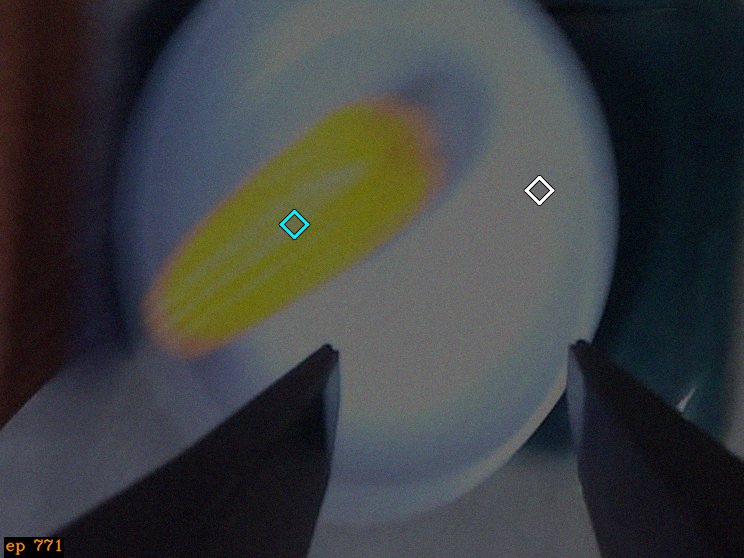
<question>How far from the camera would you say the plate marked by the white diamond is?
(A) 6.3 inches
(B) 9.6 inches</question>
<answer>B</answer>
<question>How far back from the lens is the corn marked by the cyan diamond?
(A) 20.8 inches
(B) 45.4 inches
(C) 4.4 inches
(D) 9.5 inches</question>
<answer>D</answer>
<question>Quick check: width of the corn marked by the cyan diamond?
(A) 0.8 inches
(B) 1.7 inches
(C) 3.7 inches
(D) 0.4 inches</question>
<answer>B</answer>
